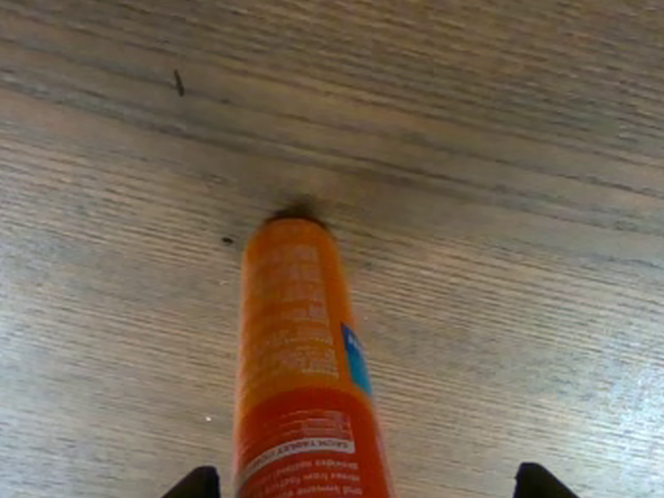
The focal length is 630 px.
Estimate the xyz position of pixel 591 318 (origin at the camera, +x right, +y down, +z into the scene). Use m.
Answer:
(0.078, 0.021, 0.184)

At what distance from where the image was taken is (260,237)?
0.172 metres

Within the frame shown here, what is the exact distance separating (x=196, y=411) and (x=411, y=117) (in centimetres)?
11.7

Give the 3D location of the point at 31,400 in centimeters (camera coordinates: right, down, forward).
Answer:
(-9.7, 4.9, 20.8)

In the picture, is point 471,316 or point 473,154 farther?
point 471,316

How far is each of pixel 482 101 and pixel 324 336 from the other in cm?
7.7

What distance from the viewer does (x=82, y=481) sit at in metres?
0.224

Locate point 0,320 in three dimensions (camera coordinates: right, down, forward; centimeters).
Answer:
(-10.0, 2.2, 19.6)

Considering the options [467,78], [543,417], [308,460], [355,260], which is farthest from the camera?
[543,417]

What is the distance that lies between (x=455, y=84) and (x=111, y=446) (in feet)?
0.532

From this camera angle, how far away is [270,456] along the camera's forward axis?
9.3cm

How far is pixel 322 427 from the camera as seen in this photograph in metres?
0.097

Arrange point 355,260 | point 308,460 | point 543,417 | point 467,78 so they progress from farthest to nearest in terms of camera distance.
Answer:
1. point 543,417
2. point 355,260
3. point 467,78
4. point 308,460

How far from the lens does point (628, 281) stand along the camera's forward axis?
0.584ft

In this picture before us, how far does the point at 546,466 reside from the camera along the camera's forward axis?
21.0cm

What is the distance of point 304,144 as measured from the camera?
0.167m

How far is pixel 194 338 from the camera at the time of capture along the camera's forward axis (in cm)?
19.4

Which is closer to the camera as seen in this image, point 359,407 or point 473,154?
point 359,407

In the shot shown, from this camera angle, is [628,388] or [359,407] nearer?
[359,407]

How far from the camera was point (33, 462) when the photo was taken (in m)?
0.220

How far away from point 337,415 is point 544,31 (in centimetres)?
10.7

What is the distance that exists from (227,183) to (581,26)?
98mm

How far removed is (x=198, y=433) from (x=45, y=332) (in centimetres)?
5.8
